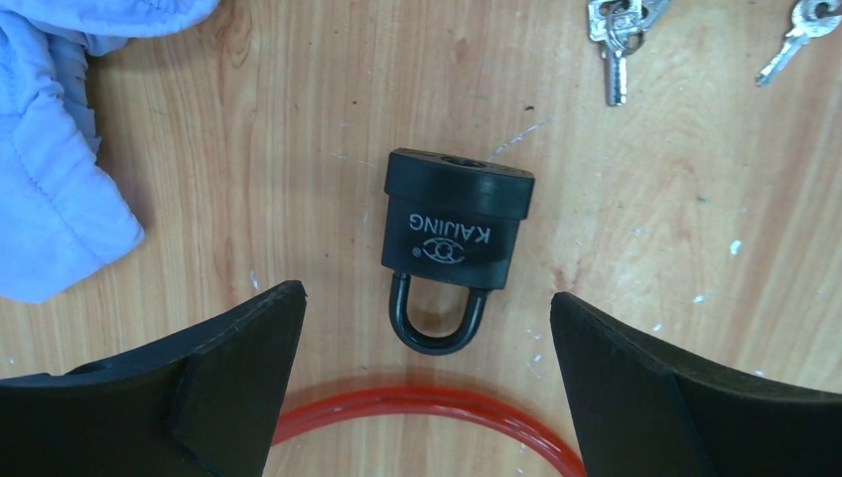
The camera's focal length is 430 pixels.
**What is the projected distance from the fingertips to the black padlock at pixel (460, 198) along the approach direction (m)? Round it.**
approximately 0.04 m

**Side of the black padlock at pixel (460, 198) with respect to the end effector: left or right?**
right

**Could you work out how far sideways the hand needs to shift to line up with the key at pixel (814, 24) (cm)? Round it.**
right 14 cm

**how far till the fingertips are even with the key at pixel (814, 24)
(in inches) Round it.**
approximately 3 in

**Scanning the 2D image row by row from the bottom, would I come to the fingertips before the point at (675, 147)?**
yes

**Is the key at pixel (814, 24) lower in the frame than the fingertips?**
no

